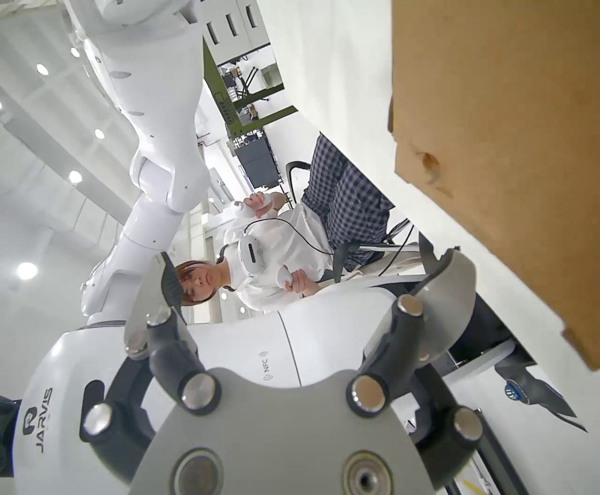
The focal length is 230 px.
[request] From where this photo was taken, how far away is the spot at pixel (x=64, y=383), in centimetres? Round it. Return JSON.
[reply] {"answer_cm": 25}
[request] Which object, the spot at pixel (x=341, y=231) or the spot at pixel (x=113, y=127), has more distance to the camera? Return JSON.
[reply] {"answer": "spot at pixel (x=113, y=127)"}
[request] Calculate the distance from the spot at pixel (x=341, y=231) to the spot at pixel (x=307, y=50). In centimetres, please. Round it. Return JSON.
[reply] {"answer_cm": 52}
